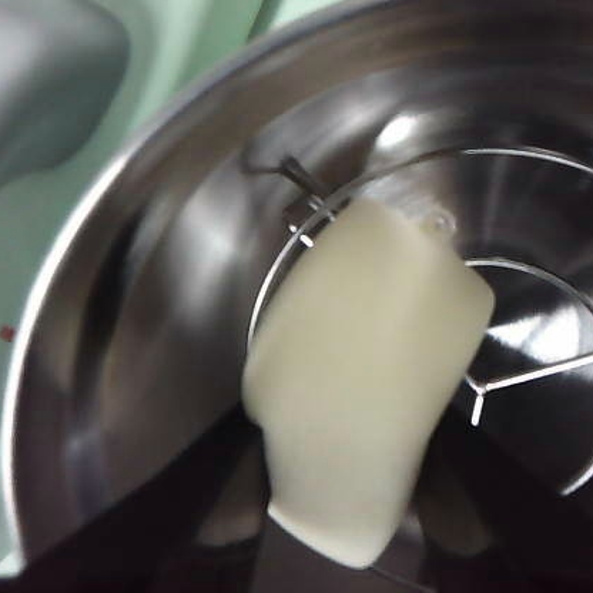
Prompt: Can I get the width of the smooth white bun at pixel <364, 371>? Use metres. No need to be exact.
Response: 0.03 metres

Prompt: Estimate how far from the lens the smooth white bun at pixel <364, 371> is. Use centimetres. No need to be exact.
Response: 10 centimetres

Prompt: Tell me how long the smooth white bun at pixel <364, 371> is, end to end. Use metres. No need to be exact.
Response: 0.05 metres

